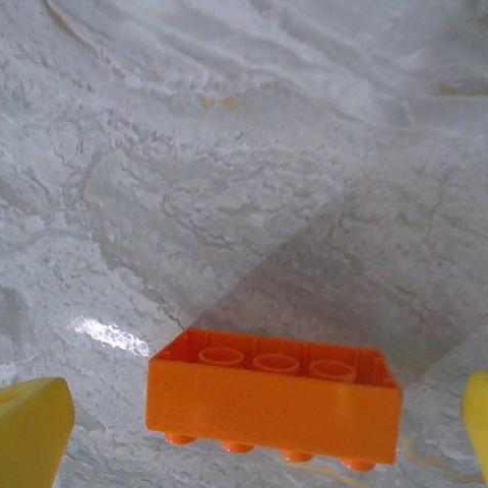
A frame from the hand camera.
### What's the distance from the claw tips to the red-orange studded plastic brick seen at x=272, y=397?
~5 mm

